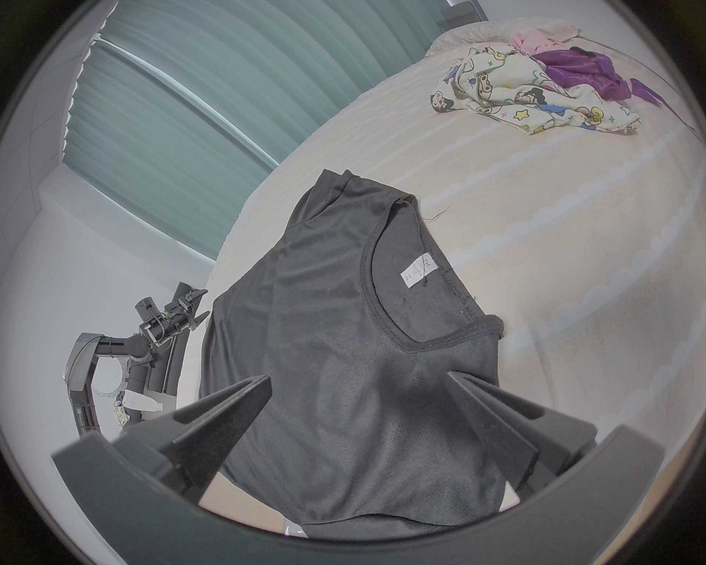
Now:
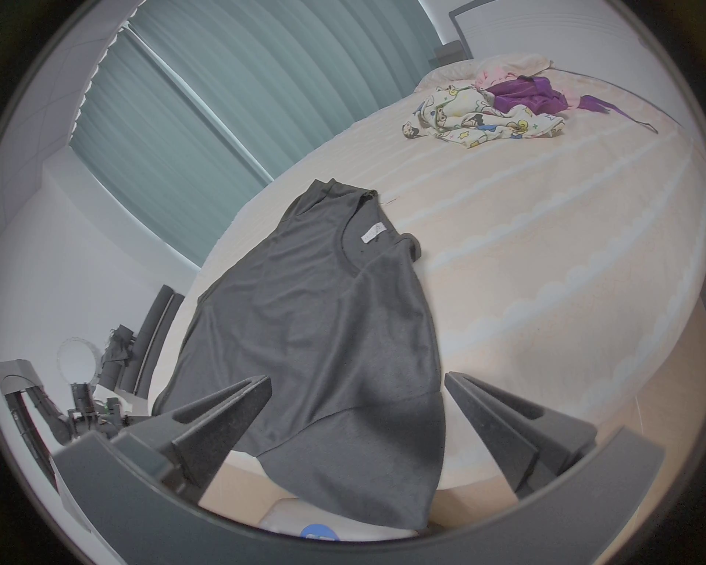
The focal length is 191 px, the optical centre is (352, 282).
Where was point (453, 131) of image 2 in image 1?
[504, 107]
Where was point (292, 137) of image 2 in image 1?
[294, 116]
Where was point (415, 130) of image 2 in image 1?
[448, 102]
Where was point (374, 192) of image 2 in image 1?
[411, 198]
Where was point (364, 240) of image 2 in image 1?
[406, 281]
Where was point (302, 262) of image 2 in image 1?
[320, 298]
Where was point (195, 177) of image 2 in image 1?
[196, 171]
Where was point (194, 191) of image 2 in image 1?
[198, 186]
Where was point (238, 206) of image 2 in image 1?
[244, 196]
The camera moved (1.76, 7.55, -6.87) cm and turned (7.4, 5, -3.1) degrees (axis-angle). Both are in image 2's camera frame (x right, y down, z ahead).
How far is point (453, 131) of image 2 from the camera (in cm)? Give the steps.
In image 1: (504, 107)
Lens distortion: too large to triangulate
Depth ≈ 27.2 cm
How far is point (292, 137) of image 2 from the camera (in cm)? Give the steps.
In image 1: (294, 116)
Lens distortion: too large to triangulate
Depth ≈ 124.1 cm
